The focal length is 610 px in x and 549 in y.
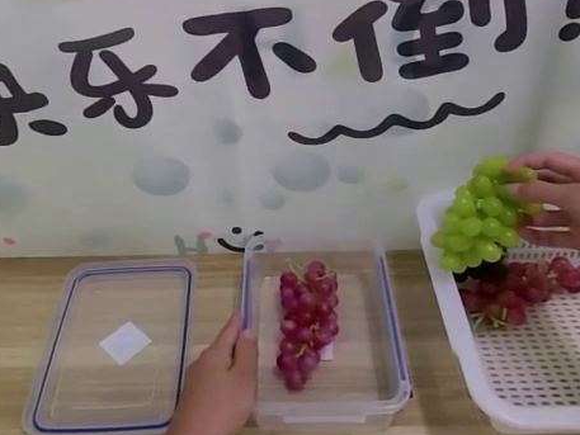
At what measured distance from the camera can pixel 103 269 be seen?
2.319ft

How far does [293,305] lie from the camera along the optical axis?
24.93 inches

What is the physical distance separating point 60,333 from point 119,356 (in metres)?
0.075

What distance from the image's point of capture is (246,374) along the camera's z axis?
51.8 cm

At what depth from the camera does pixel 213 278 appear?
0.714 m

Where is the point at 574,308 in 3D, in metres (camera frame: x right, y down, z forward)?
(0.291, 0.100, 0.662)

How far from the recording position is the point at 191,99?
21.83 inches

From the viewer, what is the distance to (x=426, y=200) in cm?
63.7

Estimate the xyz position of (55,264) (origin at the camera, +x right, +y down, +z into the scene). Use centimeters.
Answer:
(-28.5, 6.3, 74.1)

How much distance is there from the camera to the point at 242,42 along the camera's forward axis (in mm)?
503

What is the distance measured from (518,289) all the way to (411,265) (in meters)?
0.117

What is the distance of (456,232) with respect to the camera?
1.704 ft

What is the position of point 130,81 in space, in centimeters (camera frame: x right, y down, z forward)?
(-14.3, -13.4, 52.6)

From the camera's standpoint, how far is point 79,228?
2.285 ft
